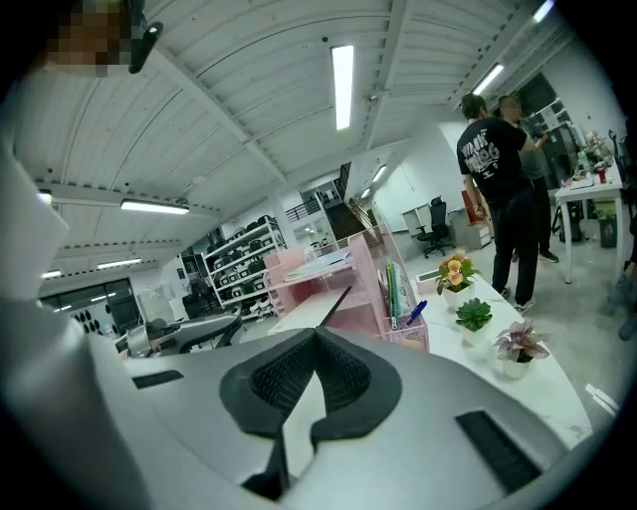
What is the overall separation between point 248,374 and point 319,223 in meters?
4.72

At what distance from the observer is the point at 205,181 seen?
2.21m

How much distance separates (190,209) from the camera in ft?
8.57

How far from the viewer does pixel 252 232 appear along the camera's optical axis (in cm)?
302.8

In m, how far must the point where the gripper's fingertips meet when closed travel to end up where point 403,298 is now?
0.32

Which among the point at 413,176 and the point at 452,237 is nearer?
the point at 452,237

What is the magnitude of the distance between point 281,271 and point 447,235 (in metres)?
3.38

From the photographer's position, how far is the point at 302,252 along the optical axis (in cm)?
60.2

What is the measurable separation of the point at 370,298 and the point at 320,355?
8.15 inches

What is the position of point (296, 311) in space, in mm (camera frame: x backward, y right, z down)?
(-373, -57, 152)

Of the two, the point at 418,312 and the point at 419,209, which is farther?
the point at 419,209

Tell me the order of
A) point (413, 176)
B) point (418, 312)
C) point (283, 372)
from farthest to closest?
point (413, 176) → point (418, 312) → point (283, 372)

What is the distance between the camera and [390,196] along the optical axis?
4290mm

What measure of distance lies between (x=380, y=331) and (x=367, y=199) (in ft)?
17.25

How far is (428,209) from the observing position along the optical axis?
303.2 cm

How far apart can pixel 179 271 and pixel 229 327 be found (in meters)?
6.49

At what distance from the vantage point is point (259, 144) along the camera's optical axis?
2016mm

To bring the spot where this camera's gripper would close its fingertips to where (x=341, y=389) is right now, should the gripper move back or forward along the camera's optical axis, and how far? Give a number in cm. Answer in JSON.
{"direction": "back", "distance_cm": 3.4}

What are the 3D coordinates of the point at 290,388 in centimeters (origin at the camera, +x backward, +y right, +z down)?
(-7.3, -1.7, 8.3)

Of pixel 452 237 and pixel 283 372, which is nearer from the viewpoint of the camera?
pixel 283 372

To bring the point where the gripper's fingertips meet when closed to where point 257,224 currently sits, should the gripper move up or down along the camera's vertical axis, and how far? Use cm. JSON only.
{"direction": "up", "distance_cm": 65.1}

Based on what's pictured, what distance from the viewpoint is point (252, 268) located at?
323.8 centimetres

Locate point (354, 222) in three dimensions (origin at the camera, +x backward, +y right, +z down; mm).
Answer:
(-4823, 1209, -984)

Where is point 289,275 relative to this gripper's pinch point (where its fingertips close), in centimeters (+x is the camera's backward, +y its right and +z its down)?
(-27.4, -6.7, 0.6)

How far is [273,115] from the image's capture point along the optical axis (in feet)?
5.10

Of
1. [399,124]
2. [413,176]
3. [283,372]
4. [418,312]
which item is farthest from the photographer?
[413,176]

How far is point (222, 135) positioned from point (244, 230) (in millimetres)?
2040
